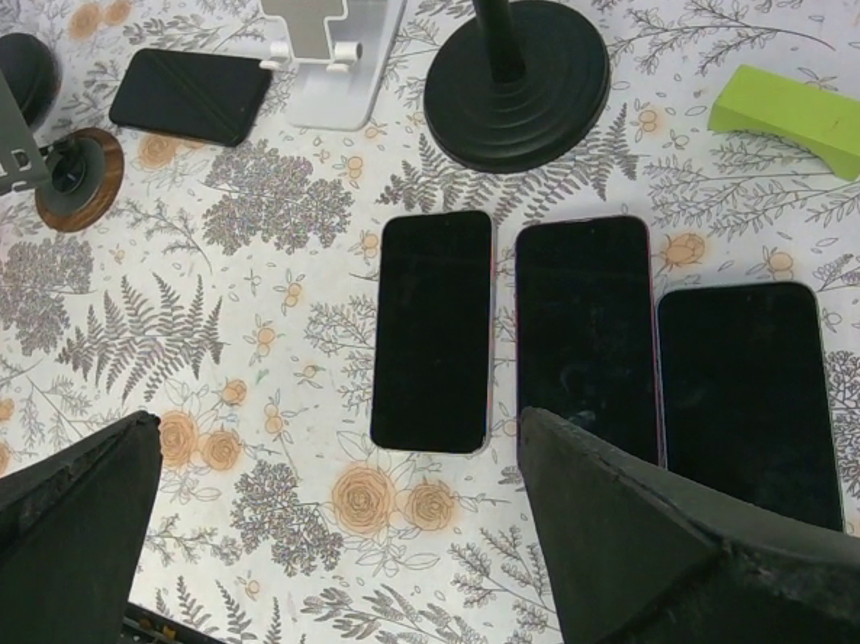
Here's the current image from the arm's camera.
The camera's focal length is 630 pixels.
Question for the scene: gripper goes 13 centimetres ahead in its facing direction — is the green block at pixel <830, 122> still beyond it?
Yes
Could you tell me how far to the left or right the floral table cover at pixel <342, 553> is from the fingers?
0.1 centimetres right
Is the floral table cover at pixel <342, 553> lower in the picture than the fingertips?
Yes
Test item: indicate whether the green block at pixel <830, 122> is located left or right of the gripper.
Right
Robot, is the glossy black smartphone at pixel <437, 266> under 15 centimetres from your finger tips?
No
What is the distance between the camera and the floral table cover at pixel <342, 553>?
37.5 centimetres
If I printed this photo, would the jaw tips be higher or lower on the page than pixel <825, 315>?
Lower
